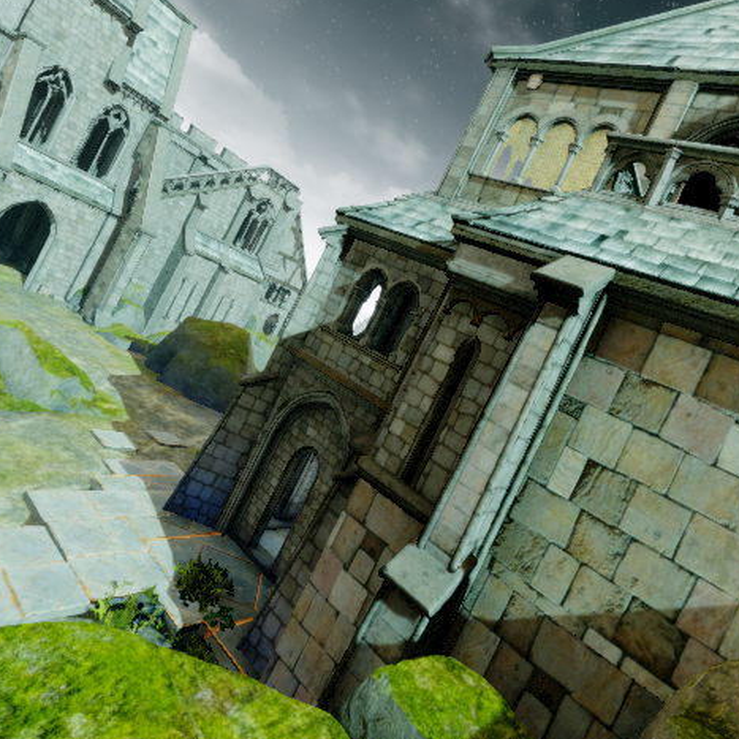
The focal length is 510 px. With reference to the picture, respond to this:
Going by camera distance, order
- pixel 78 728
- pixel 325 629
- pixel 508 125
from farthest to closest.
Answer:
pixel 508 125 → pixel 325 629 → pixel 78 728

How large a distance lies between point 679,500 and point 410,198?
935cm

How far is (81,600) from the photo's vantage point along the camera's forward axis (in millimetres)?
9334

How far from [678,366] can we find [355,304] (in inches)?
303

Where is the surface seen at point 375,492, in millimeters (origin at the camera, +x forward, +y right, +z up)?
(8314, 132, -1922)

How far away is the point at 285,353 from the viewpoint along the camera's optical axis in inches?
505

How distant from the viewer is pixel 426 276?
11174 millimetres

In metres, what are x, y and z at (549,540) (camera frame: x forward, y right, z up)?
(6.71, 2.37, -2.20)

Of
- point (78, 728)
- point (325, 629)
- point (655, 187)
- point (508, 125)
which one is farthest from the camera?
point (508, 125)

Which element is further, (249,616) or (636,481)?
(249,616)

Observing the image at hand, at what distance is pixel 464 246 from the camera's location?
805 cm

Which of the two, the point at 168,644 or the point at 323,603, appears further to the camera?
the point at 168,644

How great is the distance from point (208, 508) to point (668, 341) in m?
11.1

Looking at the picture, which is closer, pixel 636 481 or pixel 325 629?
pixel 636 481

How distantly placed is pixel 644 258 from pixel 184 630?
9893mm

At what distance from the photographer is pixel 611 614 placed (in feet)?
20.2

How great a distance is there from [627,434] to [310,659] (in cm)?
588

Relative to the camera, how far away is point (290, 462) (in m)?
12.7

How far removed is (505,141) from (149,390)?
1759cm

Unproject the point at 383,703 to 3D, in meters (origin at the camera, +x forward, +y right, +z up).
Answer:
(3.43, 0.11, -2.09)

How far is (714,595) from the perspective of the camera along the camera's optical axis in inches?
221

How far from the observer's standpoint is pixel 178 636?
9805mm

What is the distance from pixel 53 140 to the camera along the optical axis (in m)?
27.0
